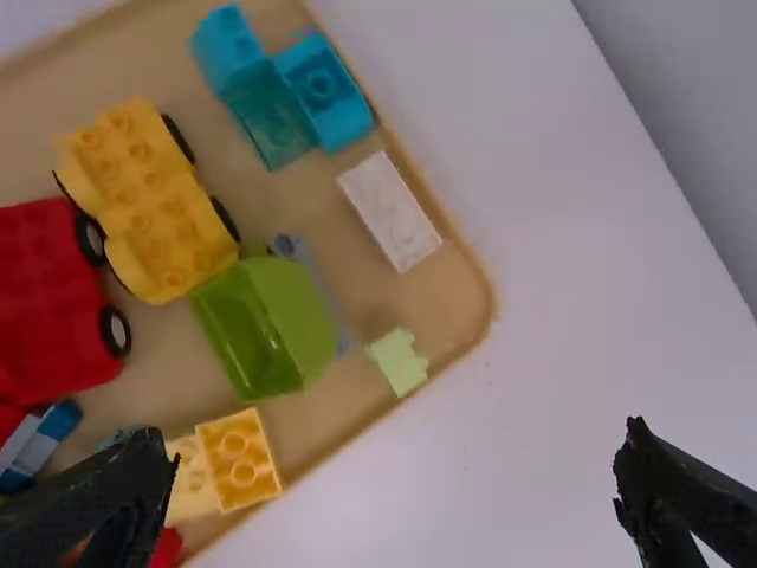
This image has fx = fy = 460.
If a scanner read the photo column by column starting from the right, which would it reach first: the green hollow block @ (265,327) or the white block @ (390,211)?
the white block

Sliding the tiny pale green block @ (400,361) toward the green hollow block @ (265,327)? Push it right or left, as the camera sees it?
left

